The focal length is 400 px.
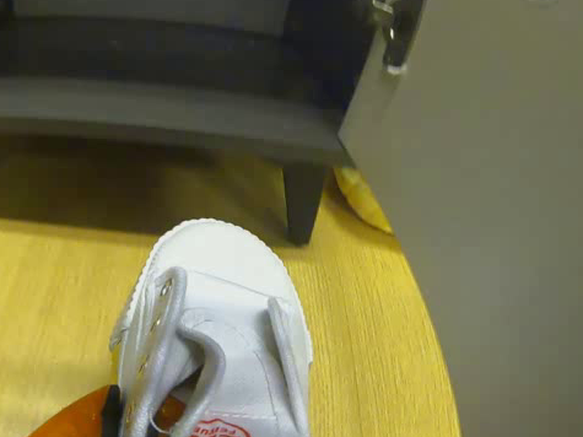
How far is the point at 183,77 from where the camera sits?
33.4 centimetres

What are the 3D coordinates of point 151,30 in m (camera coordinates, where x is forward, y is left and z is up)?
(0.395, 0.143, 0.256)

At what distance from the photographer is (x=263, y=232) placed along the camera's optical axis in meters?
0.406

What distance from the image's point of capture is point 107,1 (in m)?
0.377

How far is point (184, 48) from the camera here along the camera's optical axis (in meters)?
0.380

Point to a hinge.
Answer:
(403, 25)

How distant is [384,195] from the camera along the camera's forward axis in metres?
0.266

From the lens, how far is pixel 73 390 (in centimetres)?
21.1

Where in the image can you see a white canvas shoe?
(227, 352)

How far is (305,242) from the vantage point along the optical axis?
1.358 ft

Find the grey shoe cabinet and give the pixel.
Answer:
[127, 107]

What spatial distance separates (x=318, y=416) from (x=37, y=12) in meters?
0.573

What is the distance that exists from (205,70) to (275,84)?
0.233ft

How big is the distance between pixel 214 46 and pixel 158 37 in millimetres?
64

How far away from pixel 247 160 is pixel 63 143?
233 millimetres

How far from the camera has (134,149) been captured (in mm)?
445

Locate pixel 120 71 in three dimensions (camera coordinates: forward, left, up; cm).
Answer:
(31.2, 14.4, 15.6)
